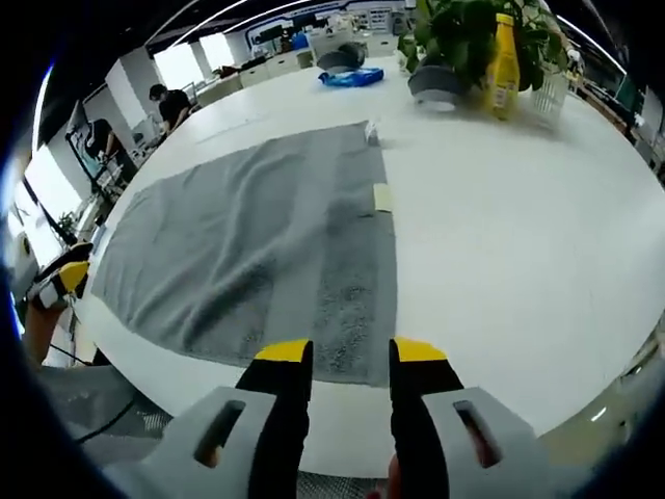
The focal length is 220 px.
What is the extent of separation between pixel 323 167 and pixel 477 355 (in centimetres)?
24.8

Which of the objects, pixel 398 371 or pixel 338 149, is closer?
pixel 398 371

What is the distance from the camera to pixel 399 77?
45.8 cm

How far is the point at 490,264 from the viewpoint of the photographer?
5.92 inches

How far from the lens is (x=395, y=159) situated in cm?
24.2

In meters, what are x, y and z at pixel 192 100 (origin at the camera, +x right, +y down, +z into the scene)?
(-1.956, -1.858, 1.875)

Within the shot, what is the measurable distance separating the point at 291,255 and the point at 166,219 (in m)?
0.274

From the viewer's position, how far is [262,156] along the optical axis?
0.309 meters

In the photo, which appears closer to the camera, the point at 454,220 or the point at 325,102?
the point at 454,220

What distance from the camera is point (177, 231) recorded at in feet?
0.836

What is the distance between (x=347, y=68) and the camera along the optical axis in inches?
16.46

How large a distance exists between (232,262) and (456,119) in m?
0.382

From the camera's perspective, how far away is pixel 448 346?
12.6 centimetres

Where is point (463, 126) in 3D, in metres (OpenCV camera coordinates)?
(0.187, -0.183, 0.269)

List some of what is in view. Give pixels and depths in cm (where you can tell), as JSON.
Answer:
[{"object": "towel", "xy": [249, 238], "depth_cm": 21.4}, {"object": "potted plant", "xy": [457, 31]}, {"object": "blue cloth", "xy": [351, 76], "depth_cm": 42.7}, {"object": "small pale label", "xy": [382, 198], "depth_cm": 21.0}, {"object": "yellow bottle", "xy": [504, 58]}]

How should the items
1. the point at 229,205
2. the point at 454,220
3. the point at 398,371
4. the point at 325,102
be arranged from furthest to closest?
the point at 325,102
the point at 229,205
the point at 454,220
the point at 398,371

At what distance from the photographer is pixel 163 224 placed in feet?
0.914

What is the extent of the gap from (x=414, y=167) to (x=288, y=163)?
6.43 inches
